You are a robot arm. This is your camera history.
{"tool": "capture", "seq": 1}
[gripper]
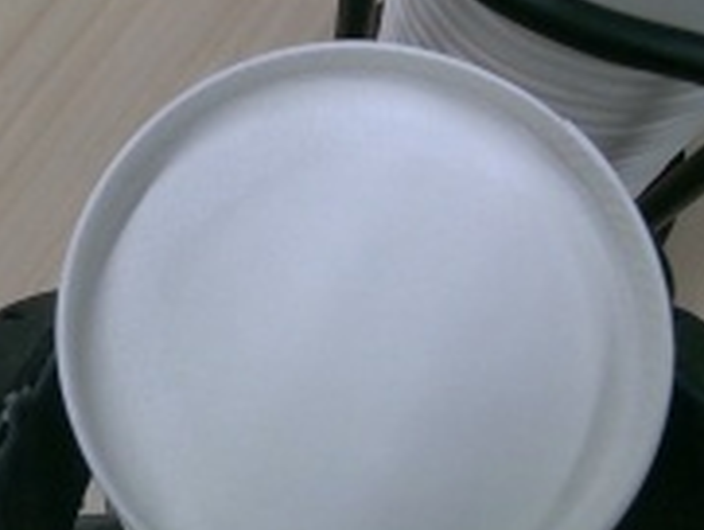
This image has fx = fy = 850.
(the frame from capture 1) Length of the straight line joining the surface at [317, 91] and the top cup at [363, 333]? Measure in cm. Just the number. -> 2.4
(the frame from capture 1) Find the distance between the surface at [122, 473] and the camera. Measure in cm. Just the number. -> 7.1
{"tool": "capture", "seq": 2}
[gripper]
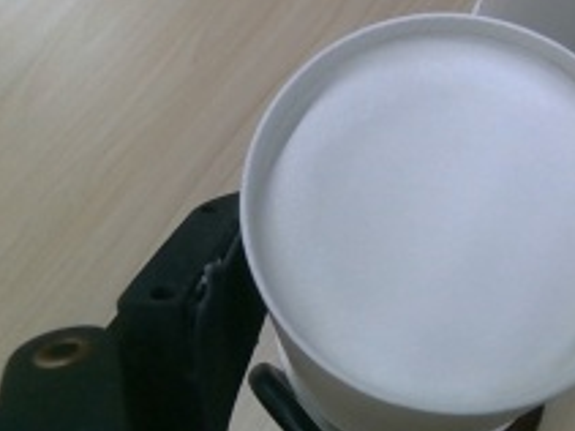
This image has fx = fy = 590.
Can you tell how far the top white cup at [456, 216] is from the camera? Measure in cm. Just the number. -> 7.5
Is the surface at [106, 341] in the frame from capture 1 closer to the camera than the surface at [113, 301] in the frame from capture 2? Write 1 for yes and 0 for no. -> 1
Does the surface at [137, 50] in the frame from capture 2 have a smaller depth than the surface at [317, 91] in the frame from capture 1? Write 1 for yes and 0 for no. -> 0
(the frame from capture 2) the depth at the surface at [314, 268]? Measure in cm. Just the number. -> 7.6
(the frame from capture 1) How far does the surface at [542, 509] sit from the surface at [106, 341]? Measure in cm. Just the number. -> 4.1
